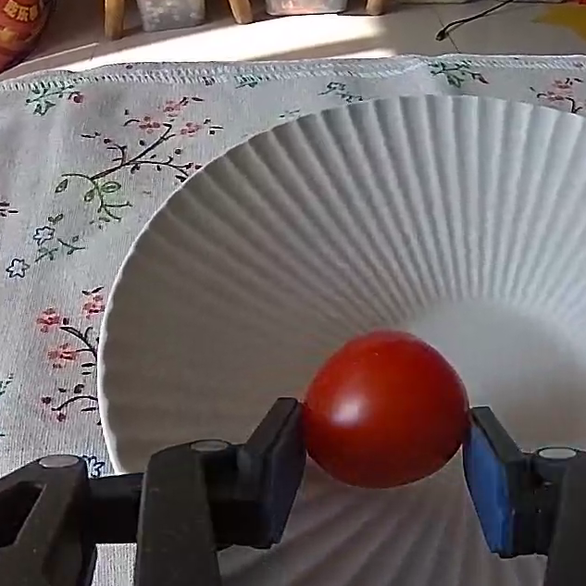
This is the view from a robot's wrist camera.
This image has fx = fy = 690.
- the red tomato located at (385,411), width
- Side to side, the width of the red tomato located at (385,411) is about 3.4 centimetres.
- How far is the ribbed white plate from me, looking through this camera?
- The distance from the camera to the ribbed white plate is 23.7 centimetres.
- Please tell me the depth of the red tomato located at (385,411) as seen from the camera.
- The camera is separated from the red tomato located at (385,411) by 13.7 centimetres.
